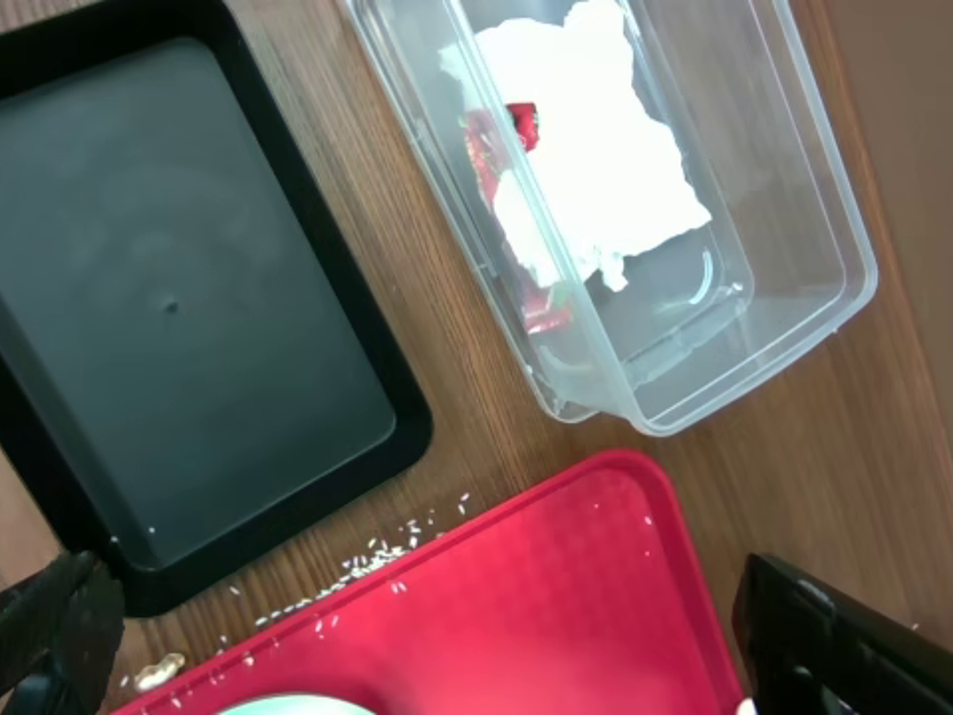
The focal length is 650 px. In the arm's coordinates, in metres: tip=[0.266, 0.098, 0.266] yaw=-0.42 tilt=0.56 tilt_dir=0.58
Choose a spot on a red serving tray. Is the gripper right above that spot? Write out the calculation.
Red serving tray: at (548, 618)
Where the gripper would land: (264, 420)
Offset right in the image ≈ 0.181 m
Offset up in the image ≈ -0.133 m
Image right, in the arm's axes = (cos(yaw), sin(yaw)) = (cos(-0.42), sin(-0.42)) = (0.913, -0.408)
Image up, in the arm's axes = (-sin(yaw), cos(yaw)) = (0.408, 0.913)
Move = offset right × image right + offset up × image up = 0.181 × (0.913, -0.408) + (-0.133) × (0.408, 0.913) = (0.111, -0.195) m
New position = tip + move = (0.266, 0.098) + (0.111, -0.195) = (0.377, -0.097) m
Length of the move = √(0.111² + (-0.195)²) = 0.224 m
Lined up (within 0.02 m)? 0.224 ≥ 0.02, so no
